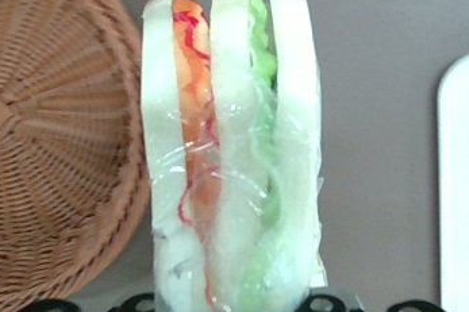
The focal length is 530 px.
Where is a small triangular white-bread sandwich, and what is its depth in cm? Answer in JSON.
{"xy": [229, 101], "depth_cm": 12.3}
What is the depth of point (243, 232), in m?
0.112
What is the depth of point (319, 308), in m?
0.114
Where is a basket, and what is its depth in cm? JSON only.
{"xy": [2, 189], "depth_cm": 41.7}
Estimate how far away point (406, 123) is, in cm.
39.4
